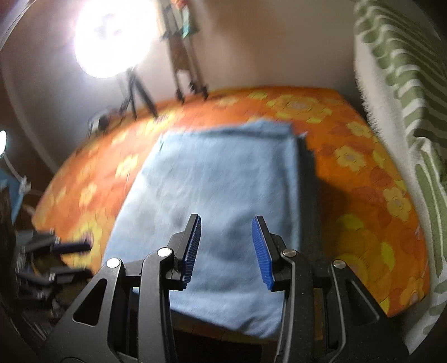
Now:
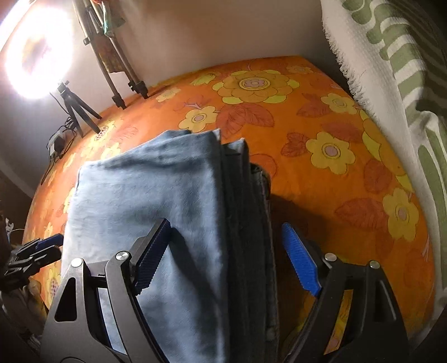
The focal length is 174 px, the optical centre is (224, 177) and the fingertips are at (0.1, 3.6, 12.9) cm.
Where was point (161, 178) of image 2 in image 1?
[253, 152]
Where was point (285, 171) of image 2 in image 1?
[321, 164]
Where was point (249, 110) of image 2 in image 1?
[296, 125]
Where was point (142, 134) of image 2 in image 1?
[210, 127]
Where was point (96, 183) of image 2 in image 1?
[184, 149]
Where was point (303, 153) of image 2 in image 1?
[332, 156]
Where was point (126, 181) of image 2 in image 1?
[216, 151]
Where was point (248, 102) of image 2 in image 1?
[295, 119]
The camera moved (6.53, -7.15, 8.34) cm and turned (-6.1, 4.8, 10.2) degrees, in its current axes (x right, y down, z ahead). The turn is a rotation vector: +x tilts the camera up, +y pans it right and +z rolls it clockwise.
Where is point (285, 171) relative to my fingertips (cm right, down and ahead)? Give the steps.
Same point in image 1: (321, 164)
Lens distortion: too large to triangulate
Estimated depth: about 19.1 cm
Right of the camera: about 7.0 cm
Down from the camera: about -0.7 cm
Offset = (right, down, depth) - fingertips = (7.0, -0.7, 19.1) - (0.1, 3.6, 12.9) = (6.9, -4.3, 6.2) cm
Between the fingers? no
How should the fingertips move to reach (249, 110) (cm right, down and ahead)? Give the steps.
Same point in image 1: (296, 125)
Lens distortion: too large to triangulate
Estimated depth: about 26.5 cm
Right of the camera: about 4.0 cm
Down from the camera: about -10.8 cm
Offset = (right, down, depth) - fingertips = (4.0, -10.8, 26.5) - (0.1, 3.6, 12.9) = (3.9, -14.4, 13.6) cm
Between the fingers? no
